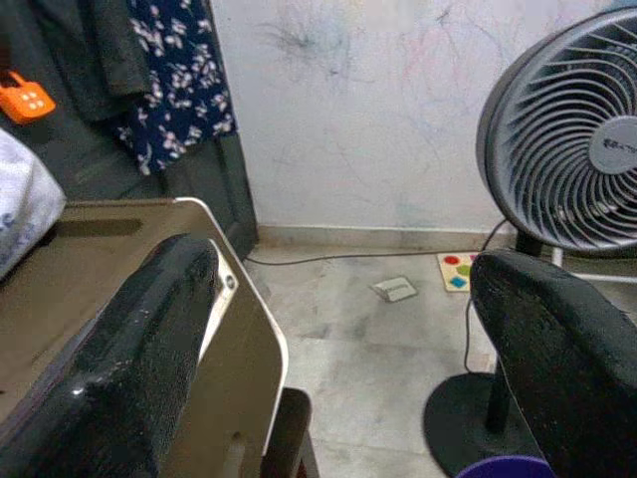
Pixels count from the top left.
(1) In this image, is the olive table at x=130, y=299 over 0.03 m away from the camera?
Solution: Yes.
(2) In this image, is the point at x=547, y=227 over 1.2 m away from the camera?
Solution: No.
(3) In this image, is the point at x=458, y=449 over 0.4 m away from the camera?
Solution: Yes.
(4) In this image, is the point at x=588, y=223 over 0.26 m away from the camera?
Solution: Yes.
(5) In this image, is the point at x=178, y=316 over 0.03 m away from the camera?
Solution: Yes.
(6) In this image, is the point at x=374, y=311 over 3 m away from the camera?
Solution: No.
